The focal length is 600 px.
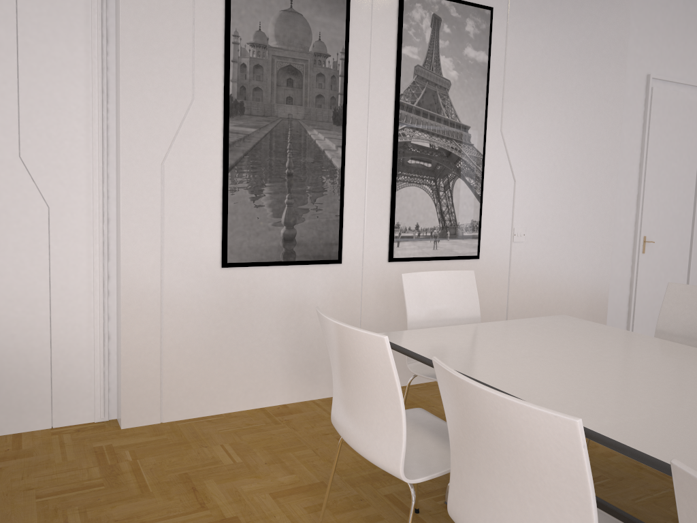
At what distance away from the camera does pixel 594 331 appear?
2.87 metres

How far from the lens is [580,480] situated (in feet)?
3.99

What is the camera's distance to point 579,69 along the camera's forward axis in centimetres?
472

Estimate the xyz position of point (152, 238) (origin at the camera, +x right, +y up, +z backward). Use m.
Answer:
(-1.07, 0.06, -3.29)

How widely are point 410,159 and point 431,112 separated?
350 millimetres

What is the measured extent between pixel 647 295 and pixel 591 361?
12.5 ft

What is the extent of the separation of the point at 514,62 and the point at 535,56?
0.21m

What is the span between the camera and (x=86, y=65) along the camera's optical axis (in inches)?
126

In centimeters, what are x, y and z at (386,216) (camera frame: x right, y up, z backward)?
(25, 22, -400)

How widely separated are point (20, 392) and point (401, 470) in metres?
2.34

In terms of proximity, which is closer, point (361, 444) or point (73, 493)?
point (361, 444)

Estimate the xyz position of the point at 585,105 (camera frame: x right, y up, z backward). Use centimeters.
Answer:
(188, 113, -479)

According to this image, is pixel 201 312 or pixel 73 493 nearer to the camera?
pixel 73 493

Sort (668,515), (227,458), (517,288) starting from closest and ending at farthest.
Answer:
(668,515) → (227,458) → (517,288)

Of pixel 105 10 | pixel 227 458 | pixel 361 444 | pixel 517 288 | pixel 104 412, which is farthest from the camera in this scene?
pixel 517 288

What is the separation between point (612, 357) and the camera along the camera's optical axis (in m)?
2.40

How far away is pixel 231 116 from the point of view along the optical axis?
11.2 ft

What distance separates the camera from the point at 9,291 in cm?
313

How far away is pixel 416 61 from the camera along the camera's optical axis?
397 centimetres

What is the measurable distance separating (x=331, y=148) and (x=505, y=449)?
2.64 metres

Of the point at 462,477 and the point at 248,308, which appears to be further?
the point at 248,308

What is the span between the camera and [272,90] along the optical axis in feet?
11.5

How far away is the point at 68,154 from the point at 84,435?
149cm
